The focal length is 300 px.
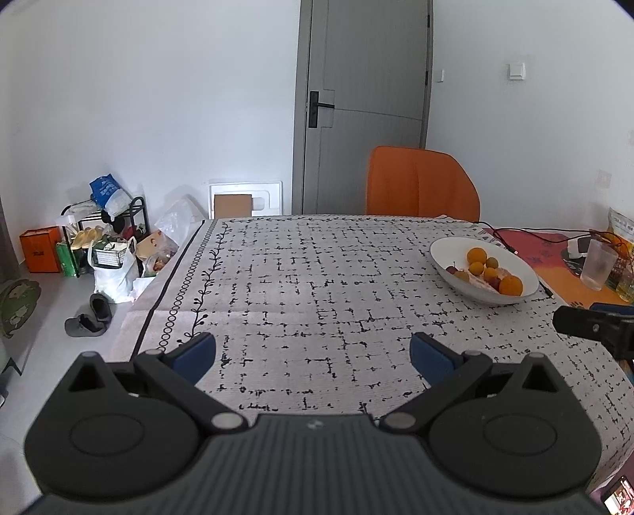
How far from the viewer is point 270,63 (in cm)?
144.8

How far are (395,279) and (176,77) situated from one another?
1.79 m

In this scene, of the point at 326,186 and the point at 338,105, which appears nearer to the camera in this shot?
the point at 338,105

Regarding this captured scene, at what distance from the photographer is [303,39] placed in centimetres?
138.6

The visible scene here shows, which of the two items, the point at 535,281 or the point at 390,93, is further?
the point at 390,93

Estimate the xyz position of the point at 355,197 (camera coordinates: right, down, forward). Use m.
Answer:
(0.271, -0.449, 1.915)

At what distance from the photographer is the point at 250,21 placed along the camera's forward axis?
1.29 metres

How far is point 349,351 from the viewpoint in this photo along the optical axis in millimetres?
312

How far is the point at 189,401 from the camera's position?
64mm

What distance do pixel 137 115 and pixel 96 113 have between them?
343 mm

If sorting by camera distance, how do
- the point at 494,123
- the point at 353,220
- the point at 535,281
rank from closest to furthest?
1. the point at 535,281
2. the point at 353,220
3. the point at 494,123

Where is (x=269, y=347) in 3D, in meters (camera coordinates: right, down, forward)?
(-0.049, 0.090, 0.310)

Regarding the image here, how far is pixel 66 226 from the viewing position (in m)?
1.45

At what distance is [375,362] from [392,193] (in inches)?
28.33

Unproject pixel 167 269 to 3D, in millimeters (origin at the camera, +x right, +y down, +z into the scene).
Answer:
(-242, 9, 442)

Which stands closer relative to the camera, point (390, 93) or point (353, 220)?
point (353, 220)

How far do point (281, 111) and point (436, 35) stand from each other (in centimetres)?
118.2

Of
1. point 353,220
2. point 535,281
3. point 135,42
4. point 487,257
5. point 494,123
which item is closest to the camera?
point 535,281

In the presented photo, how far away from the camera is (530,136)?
2.954ft

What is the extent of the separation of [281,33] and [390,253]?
163.9 centimetres

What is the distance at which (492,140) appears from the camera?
3.778ft

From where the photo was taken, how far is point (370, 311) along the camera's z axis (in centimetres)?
37.8

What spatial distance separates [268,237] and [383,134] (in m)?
1.52
